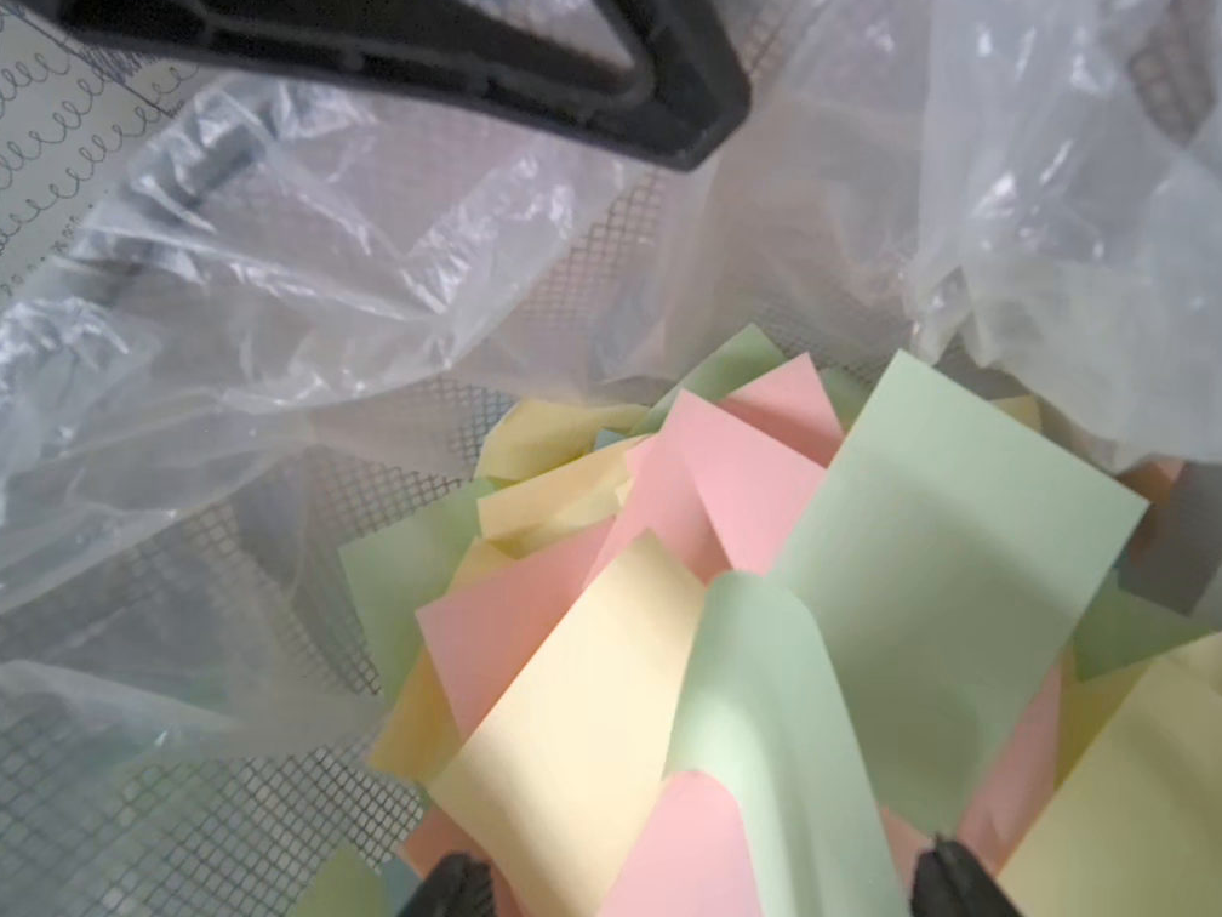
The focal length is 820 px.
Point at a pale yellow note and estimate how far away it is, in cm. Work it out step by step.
Pixel: (547, 510)
Opposite edges: (483, 535), (629, 474)
Apparent size = √((629 - 483)² + (535 - 474)²) = 158 px
Real size ≈ 3.7 cm
Depth = focal length · real size / apparent size = 820 · 3.7 / 158 = 19.2 cm
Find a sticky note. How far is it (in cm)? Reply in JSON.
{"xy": [959, 540], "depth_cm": 15.0}
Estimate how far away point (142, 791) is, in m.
0.144
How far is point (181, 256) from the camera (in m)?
0.119
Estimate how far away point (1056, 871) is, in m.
0.132
